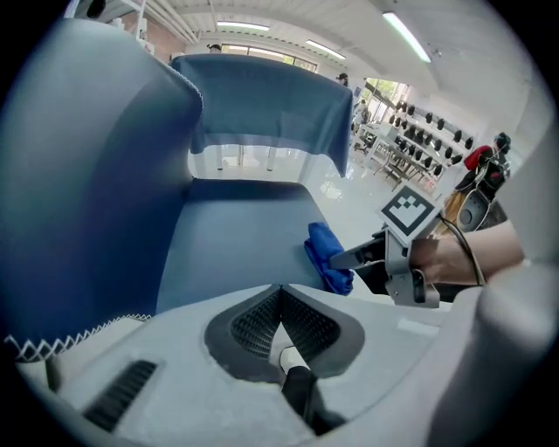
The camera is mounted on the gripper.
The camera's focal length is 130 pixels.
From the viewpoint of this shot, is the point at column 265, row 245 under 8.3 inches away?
no
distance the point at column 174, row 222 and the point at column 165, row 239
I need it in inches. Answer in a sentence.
The 3D distance between the point at column 174, row 222 and the point at column 165, row 239 comes to 2.0 inches.
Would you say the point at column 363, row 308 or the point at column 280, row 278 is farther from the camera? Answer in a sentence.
Of the point at column 363, row 308 and the point at column 280, row 278, the one with the larger depth is the point at column 280, row 278.
